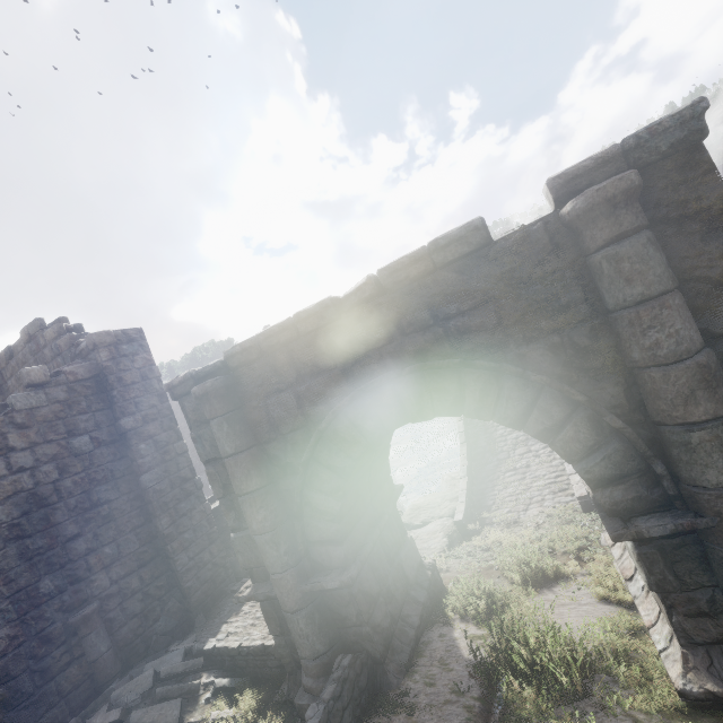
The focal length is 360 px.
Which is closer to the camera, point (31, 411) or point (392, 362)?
point (392, 362)

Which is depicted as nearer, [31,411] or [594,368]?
[594,368]

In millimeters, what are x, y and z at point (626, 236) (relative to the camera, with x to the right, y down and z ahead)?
(2548, -1201, 3477)

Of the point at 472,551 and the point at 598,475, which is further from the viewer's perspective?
the point at 472,551

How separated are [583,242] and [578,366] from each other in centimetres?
133

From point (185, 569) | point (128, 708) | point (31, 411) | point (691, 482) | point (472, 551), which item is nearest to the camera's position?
point (691, 482)

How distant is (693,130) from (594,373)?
243cm

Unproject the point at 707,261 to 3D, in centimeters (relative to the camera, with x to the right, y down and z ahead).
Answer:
(334, -96, 349)

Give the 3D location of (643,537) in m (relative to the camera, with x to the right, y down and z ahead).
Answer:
(2.92, 1.82, 3.75)

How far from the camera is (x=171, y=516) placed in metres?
8.88

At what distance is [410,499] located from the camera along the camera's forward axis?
1952 centimetres

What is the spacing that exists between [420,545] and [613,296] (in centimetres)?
1016

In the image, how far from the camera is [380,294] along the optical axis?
15.5 feet

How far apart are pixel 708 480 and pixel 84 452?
10.6m

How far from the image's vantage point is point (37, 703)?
628cm

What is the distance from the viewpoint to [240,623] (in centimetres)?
771

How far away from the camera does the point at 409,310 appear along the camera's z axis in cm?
459

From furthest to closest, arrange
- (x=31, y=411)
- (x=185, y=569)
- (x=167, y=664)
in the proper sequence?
1. (x=185, y=569)
2. (x=31, y=411)
3. (x=167, y=664)

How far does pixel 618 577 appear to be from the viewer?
6180 mm

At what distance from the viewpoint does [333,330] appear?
4996 mm

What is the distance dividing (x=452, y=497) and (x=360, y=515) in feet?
33.4

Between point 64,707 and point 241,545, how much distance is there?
463 cm

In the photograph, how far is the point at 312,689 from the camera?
17.5 feet
